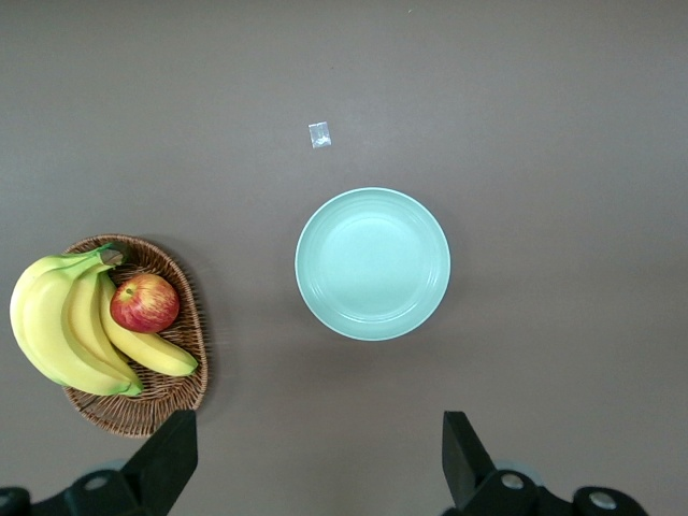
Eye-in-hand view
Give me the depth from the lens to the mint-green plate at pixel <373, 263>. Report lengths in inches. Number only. 21.7
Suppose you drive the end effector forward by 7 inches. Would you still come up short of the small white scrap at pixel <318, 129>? Yes.
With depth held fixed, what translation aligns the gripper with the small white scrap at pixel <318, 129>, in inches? 1.1 to the left; 7.9 up
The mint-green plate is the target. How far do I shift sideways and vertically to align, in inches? 1.7 to the right; 1.0 up
